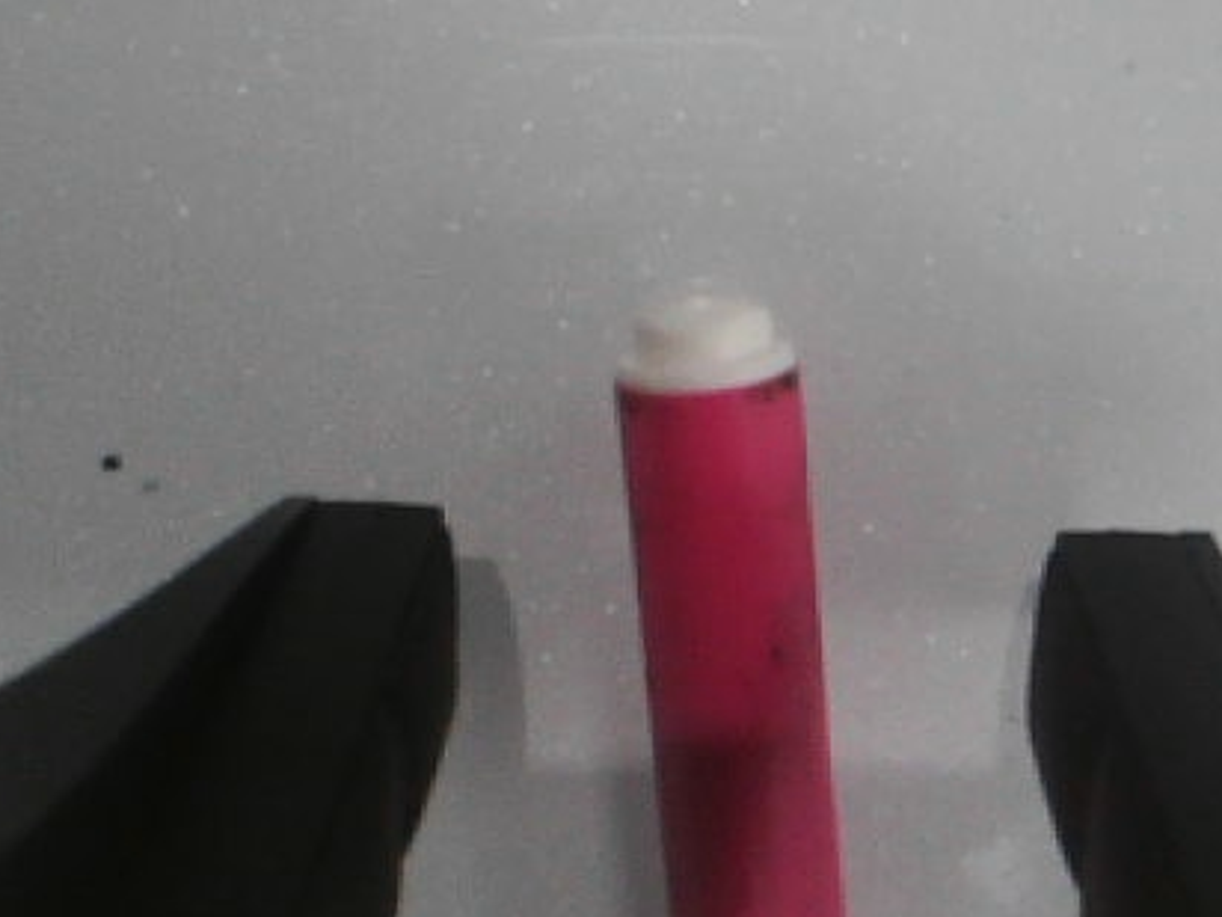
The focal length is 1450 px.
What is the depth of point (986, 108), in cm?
13.2
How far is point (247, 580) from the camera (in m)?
0.097
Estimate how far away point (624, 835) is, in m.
0.137
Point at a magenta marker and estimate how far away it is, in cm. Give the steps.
Location: (710, 381)
Edge pixels: (650, 690), (818, 674)
Size in the image = √((818 - 650)² + (690 - 674)²) = 169 px
Physical size ≈ 1.5 cm
Depth = focal length × physical size / size in the image = 1450 × 1.5 / 169 = 12.9 cm
